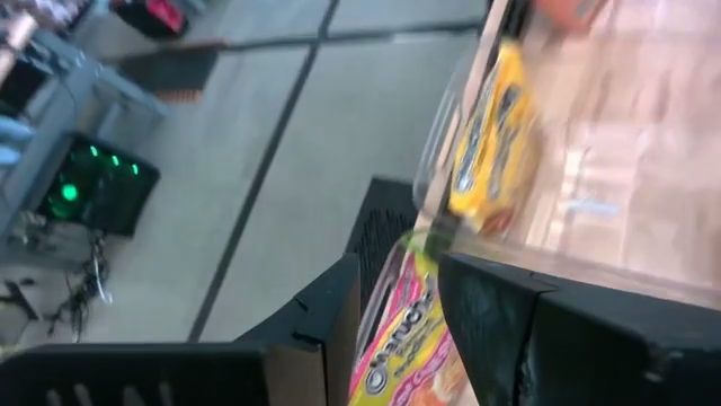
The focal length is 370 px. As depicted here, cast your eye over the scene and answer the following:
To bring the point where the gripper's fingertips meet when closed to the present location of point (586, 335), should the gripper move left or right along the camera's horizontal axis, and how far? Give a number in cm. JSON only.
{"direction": "right", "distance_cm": 1.9}

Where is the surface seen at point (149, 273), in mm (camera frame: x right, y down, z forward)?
(-1141, 352, 1926)

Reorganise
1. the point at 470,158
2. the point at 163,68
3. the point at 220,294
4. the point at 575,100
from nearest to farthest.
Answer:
the point at 470,158 → the point at 575,100 → the point at 220,294 → the point at 163,68

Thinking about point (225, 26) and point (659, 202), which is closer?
point (659, 202)

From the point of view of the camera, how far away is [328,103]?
1.71 metres

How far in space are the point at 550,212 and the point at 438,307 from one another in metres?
0.15

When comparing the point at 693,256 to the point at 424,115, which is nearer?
the point at 693,256

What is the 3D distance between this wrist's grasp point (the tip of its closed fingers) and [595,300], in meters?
0.06

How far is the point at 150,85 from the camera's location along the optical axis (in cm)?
272.8

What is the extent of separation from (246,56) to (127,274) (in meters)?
1.43

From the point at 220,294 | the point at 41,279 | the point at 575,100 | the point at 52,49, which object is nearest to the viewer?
the point at 575,100

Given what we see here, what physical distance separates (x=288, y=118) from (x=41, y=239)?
157.5cm

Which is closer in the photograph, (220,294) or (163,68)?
(220,294)

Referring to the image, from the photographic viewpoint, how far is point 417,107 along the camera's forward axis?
1446 mm

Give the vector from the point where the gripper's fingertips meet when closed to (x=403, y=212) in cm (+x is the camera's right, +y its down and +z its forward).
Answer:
(6.8, -0.9, 60.7)

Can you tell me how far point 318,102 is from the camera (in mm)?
1742

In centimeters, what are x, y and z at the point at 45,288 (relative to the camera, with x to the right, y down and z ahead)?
(-204.0, 51.9, 231.2)

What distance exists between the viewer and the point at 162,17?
8.576ft

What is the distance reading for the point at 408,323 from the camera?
0.26 metres

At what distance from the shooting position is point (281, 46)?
206.0 centimetres

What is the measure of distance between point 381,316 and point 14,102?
2495 millimetres

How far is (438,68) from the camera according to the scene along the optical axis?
1462 millimetres

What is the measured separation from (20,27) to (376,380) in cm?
244.6

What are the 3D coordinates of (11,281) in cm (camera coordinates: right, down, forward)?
(-233.9, 49.2, 240.0)

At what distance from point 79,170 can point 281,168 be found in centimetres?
110.1

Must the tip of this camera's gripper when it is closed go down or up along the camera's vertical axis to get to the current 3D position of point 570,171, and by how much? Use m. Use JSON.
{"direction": "up", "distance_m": 0.052}

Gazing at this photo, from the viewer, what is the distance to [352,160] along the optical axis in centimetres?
151.4
